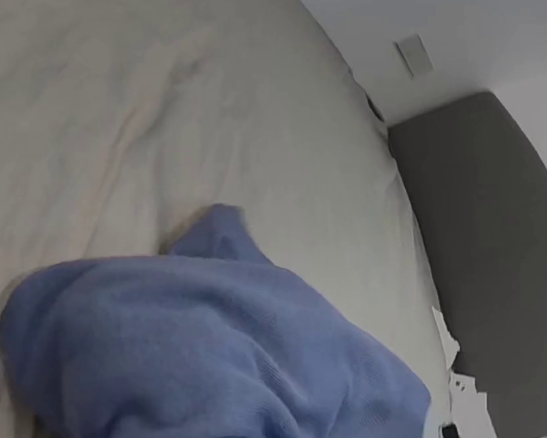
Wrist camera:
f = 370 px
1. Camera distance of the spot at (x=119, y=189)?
That's 5.6 in.
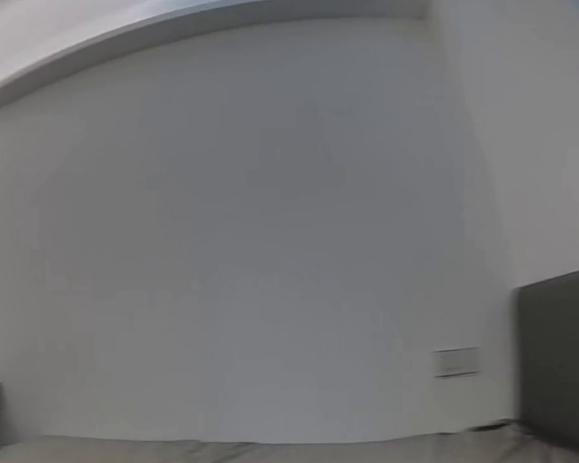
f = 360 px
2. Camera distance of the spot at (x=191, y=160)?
That's 57.9 in.
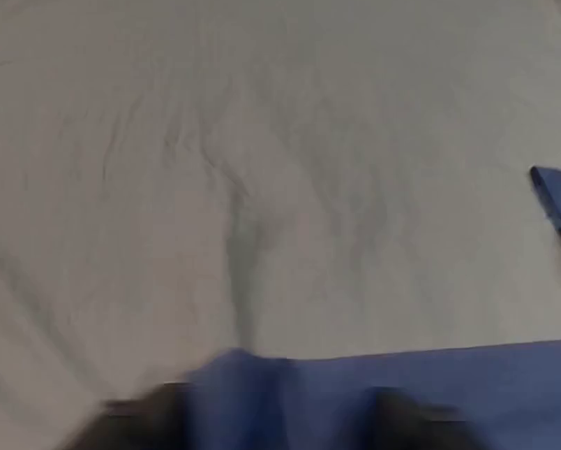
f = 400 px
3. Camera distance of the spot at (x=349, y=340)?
That's 5.2 in.
